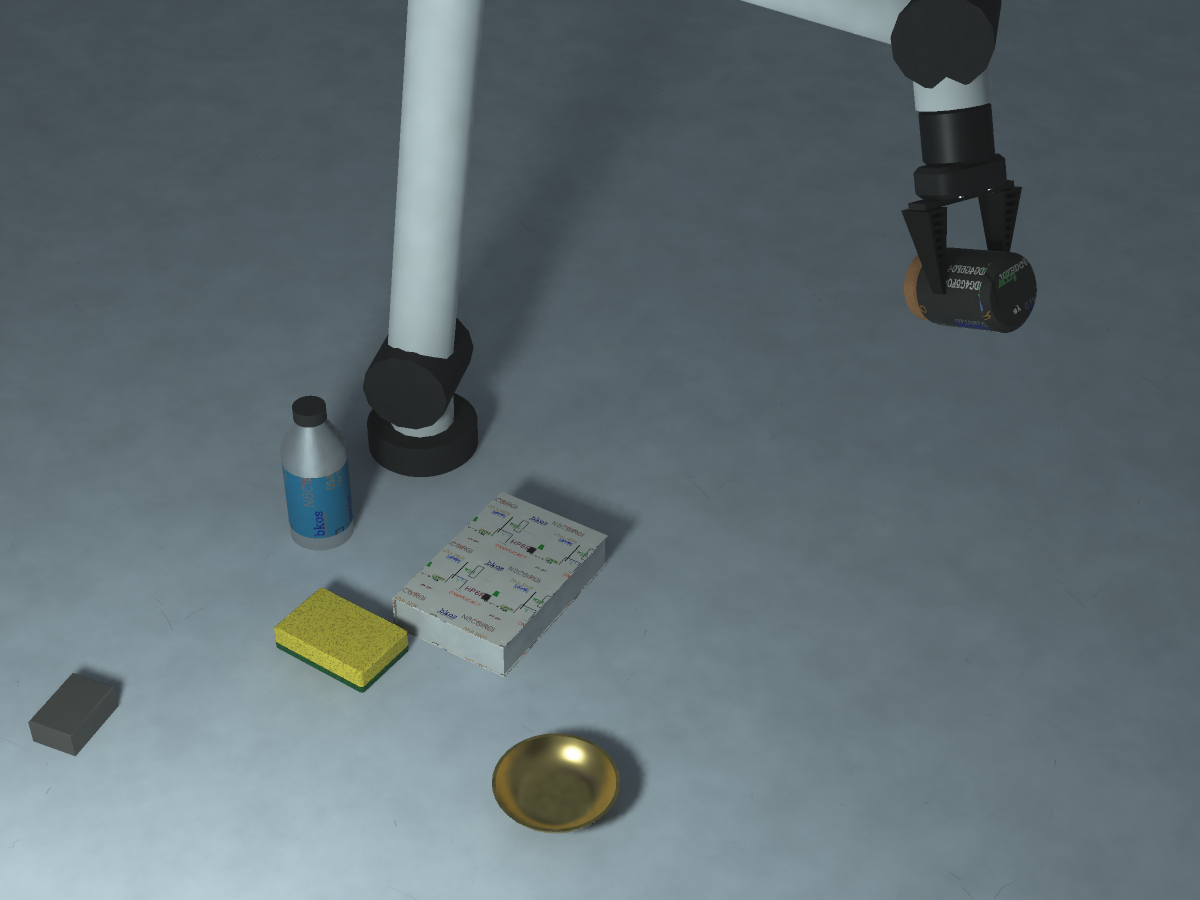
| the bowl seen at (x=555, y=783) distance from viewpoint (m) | 1.44 |
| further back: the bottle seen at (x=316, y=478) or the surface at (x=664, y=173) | surface at (x=664, y=173) |
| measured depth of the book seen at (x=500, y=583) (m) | 1.58 |
